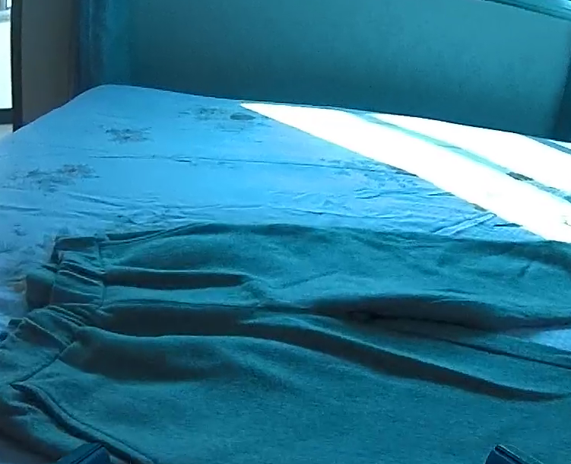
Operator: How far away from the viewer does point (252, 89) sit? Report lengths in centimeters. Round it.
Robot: approximately 184 cm
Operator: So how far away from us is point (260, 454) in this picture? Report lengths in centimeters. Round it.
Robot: approximately 33 cm
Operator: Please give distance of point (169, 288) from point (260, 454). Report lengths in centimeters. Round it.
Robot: approximately 23 cm
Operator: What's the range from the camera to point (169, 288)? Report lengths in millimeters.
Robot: approximately 523 mm
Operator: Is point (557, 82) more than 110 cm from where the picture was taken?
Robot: yes
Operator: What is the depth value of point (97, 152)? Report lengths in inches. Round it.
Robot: approximately 37 in
